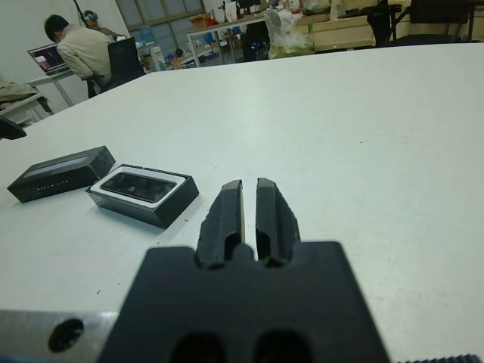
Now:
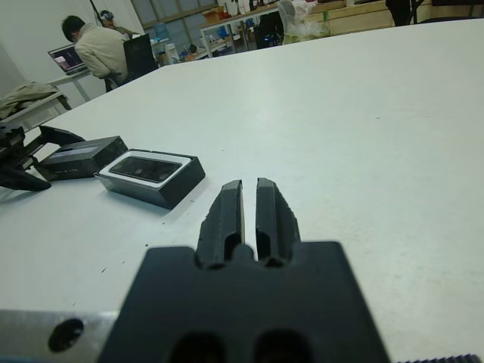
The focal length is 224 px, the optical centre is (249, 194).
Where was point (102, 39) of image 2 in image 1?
[86, 40]
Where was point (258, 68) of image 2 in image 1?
[247, 82]
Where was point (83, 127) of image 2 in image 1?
[67, 134]
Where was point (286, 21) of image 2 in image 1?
[272, 31]
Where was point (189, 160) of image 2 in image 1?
[183, 180]
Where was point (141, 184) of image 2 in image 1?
[135, 204]
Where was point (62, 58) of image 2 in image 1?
[42, 58]
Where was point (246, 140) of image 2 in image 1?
[237, 157]
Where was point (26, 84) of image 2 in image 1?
[5, 84]
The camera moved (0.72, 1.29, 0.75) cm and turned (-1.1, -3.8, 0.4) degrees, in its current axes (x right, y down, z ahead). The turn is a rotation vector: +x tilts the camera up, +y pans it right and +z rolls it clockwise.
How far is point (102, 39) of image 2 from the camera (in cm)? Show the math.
Match in image 1: (86, 40)
Lens distortion: small
Without the rotation = (86, 40) rotated by (1.1, 3.8, -0.4) degrees = (105, 42)
Parallax in x = 105 − 102 = 3 px, too small to triangulate
Estimated depth ≈ 182.6 cm
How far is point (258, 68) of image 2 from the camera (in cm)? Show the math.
Match in image 1: (247, 82)
Lens distortion: small
Without the rotation = (247, 82) rotated by (1.1, 3.8, -0.4) degrees = (261, 76)
Parallax in y = 76 − 68 = 8 px, too small to triangulate
Estimated depth ≈ 47.6 cm
